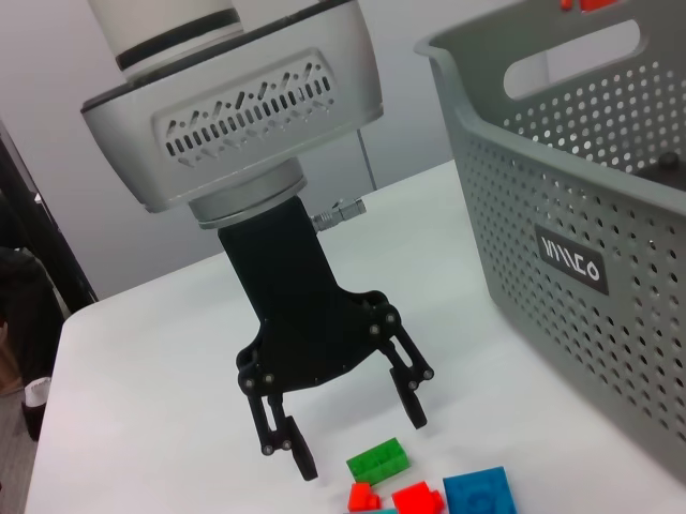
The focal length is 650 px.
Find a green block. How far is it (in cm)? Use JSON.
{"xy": [377, 462], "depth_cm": 35.8}
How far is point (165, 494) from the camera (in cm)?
39.8
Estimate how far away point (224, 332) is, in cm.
54.8
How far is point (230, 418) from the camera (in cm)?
44.4
